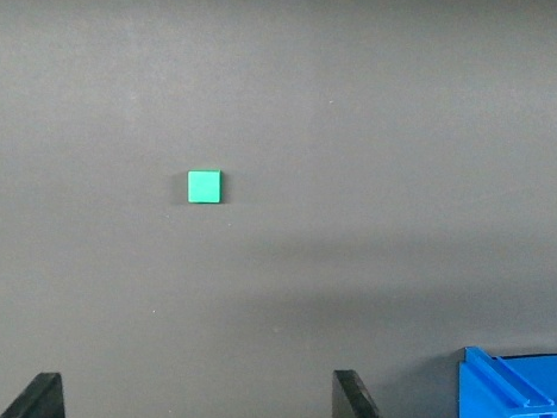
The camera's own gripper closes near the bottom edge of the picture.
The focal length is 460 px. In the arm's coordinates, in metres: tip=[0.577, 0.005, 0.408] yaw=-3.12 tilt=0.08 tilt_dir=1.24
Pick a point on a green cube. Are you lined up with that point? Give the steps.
Green cube: at (205, 183)
Going straight down, the gripper lands at: (230, 222)
Gap right in the picture ≈ -0.028 m
Gap up in the picture ≈ 0.050 m
Picture right, in the arm's axes = (cos(yaw), sin(yaw)) = (cos(-3.12), sin(-3.12)) = (-1.000, -0.022)
Picture up, in the arm's axes = (-sin(yaw), cos(yaw)) = (0.022, -1.000)
Move = gap right × picture right + gap up × picture up = -0.028 × (-1.000, -0.022) + 0.050 × (0.022, -1.000) = (0.029, -0.049) m
New position = tip + move = (0.577, 0.005) + (0.029, -0.049) = (0.606, -0.044) m
Length of the move = √(0.029² + (-0.049)²) = 0.057 m
Lined up (within 0.02 m)? 0.057 ≥ 0.02, so no
